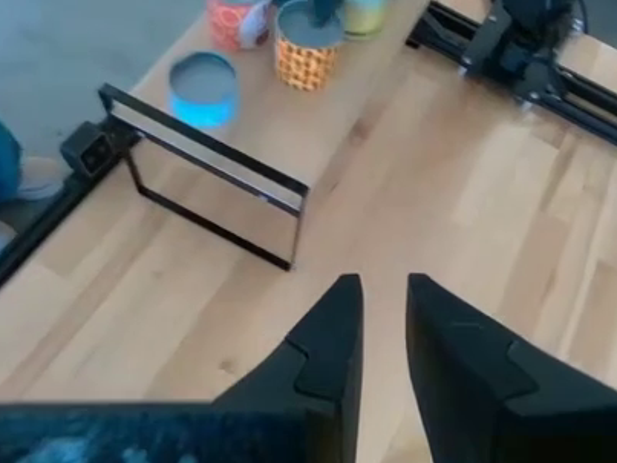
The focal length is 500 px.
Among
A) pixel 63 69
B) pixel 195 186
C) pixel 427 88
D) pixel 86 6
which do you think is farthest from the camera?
pixel 86 6

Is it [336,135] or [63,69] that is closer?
[336,135]

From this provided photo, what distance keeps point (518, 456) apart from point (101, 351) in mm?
521

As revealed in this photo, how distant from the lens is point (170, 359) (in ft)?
1.69

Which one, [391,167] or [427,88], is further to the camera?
[427,88]

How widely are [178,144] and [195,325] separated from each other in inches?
7.88

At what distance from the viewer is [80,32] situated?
1.62 meters

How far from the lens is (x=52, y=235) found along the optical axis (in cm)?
55.9

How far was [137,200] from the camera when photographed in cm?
58.6

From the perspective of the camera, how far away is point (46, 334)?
51.5 centimetres

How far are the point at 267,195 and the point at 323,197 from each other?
0.625ft

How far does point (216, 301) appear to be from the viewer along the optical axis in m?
0.55

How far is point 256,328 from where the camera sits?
53.7cm

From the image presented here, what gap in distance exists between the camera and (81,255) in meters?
0.55

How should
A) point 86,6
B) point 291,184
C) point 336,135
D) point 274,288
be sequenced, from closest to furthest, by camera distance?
point 291,184
point 336,135
point 274,288
point 86,6

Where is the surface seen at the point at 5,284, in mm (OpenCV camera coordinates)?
(-316, 55, 533)

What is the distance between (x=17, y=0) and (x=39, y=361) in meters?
1.60

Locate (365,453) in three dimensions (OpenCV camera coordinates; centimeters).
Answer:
(5.7, 21.9, 49.5)

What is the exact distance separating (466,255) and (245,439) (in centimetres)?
59.5

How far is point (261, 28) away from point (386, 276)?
0.30 m

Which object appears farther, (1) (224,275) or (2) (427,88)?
(2) (427,88)

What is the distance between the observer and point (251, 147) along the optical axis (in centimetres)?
45.4

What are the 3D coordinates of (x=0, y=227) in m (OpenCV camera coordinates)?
(-0.804, -0.011, 1.330)
